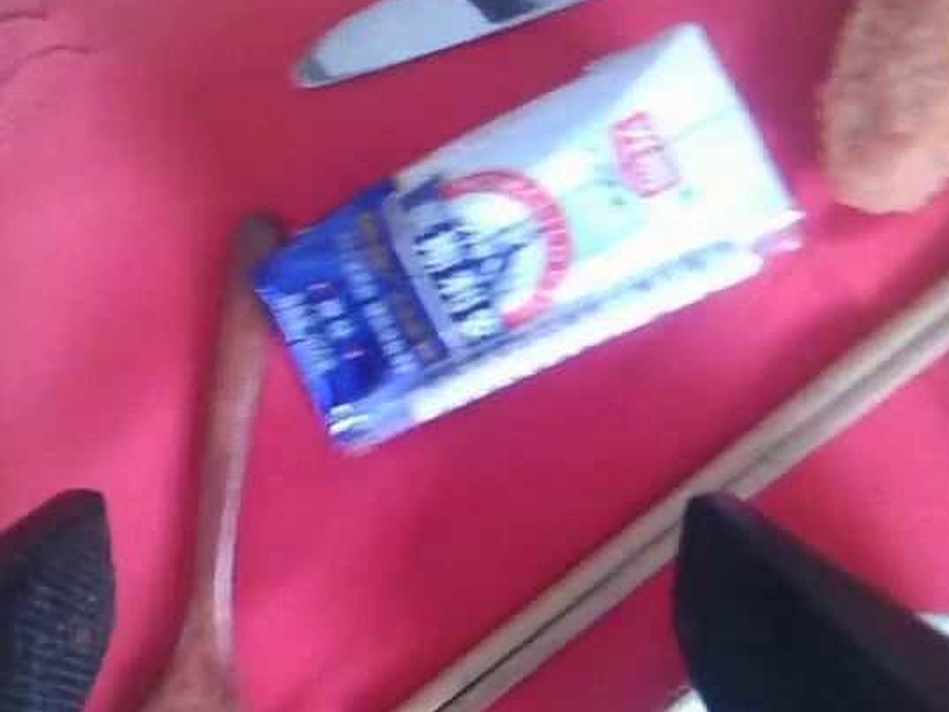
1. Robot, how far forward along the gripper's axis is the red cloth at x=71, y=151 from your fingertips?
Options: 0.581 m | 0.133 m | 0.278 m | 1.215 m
0.133 m
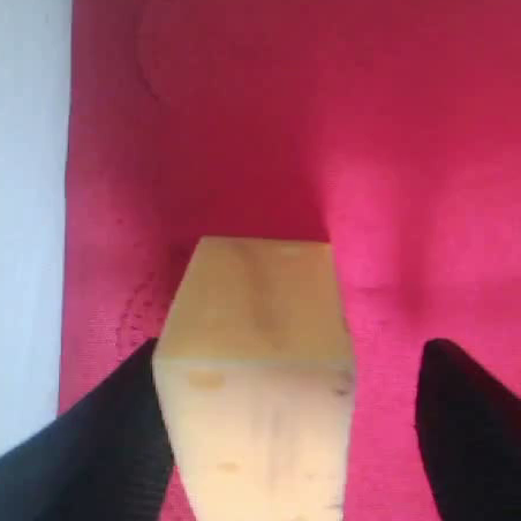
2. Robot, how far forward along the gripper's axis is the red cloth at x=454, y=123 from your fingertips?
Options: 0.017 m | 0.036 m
0.036 m
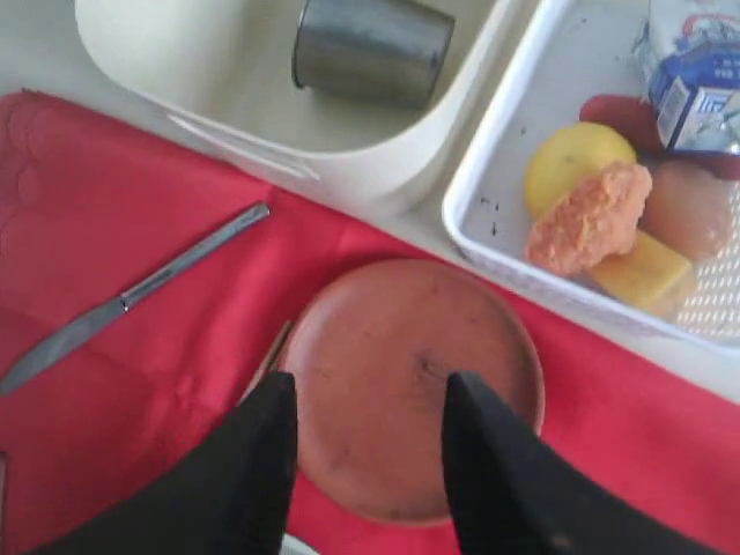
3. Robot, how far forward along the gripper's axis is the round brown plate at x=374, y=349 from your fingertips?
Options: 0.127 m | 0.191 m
0.191 m
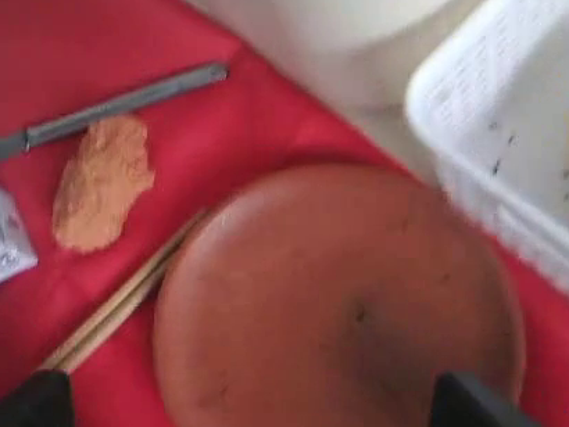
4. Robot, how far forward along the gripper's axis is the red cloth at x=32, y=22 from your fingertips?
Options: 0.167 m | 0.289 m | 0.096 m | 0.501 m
0.289 m
